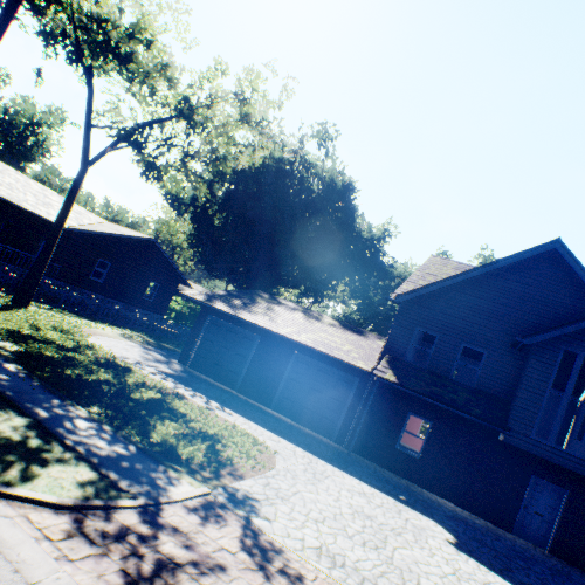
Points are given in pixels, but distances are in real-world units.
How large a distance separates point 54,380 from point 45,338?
4.64 meters

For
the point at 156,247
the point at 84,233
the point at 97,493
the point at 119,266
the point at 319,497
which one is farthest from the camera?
the point at 156,247

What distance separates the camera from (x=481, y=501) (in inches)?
516

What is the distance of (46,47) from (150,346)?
46.8 feet

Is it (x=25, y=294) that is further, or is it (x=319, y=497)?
(x=25, y=294)

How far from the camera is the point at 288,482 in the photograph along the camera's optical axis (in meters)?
9.19

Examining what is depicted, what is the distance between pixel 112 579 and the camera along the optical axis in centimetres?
417

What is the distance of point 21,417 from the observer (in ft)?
23.4

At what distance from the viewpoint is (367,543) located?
7450mm

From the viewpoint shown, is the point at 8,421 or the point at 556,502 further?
the point at 556,502

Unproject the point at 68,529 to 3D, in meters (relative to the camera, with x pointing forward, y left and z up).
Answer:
(4.74, 2.78, -2.98)

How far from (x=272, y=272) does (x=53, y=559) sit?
43896mm

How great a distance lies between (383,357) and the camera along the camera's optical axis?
16.2 m

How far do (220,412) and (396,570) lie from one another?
26.8 feet

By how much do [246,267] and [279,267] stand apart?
16.0 feet

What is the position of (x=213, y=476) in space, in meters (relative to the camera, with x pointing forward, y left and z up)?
(7.90, 1.66, -3.95)

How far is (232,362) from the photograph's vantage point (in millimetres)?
19222

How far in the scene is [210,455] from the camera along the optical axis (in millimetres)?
8838

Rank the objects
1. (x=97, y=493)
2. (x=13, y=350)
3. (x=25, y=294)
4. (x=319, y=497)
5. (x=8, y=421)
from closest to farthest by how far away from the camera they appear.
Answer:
1. (x=97, y=493)
2. (x=8, y=421)
3. (x=319, y=497)
4. (x=13, y=350)
5. (x=25, y=294)

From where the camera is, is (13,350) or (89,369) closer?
(13,350)

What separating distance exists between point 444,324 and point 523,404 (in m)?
4.37

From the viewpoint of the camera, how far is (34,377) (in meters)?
9.47

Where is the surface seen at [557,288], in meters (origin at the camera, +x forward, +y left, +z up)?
(14.26, -10.70, 0.15)
